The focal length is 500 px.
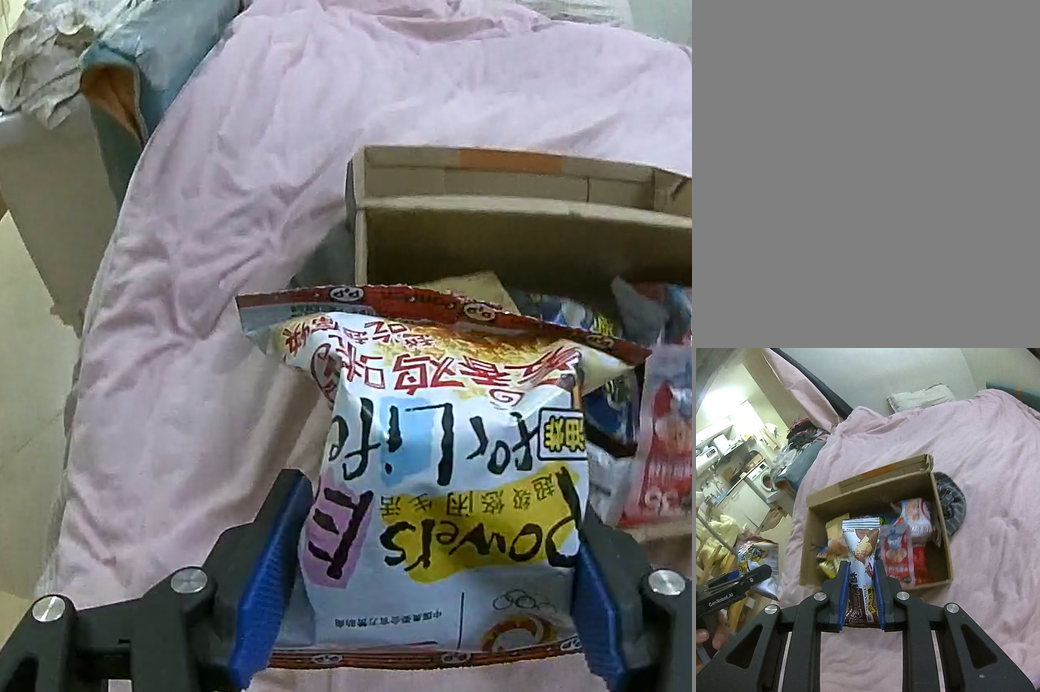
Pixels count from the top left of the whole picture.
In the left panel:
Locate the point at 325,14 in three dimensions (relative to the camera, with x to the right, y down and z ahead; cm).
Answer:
(-5.6, -56.9, 74.0)

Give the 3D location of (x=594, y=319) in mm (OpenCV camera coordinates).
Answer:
(156, -17, 291)

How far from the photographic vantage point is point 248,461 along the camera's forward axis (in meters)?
0.327

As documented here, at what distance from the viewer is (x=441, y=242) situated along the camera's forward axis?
0.293 metres

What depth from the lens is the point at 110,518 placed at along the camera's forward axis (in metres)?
0.305

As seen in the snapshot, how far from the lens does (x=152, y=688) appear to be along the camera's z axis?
5.3 centimetres

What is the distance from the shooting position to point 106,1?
59.8cm

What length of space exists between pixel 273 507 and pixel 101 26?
77.7cm

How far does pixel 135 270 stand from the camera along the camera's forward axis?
39.8 cm

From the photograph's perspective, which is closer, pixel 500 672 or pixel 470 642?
pixel 470 642

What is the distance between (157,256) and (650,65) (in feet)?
3.338

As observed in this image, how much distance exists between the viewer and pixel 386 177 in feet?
1.405

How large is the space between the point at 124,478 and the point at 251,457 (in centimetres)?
9.5

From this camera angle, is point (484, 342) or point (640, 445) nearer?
point (484, 342)

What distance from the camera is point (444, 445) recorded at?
0.082 metres

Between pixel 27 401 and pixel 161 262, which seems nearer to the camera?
pixel 161 262

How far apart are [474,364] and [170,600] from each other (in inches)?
2.75
